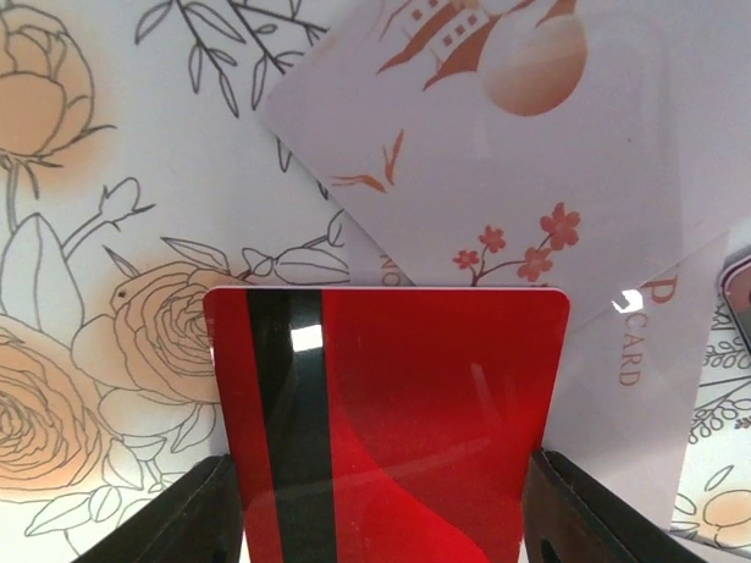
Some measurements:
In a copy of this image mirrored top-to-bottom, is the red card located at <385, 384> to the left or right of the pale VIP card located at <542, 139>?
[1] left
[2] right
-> 1
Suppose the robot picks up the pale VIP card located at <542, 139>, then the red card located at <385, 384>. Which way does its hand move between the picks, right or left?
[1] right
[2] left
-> 2
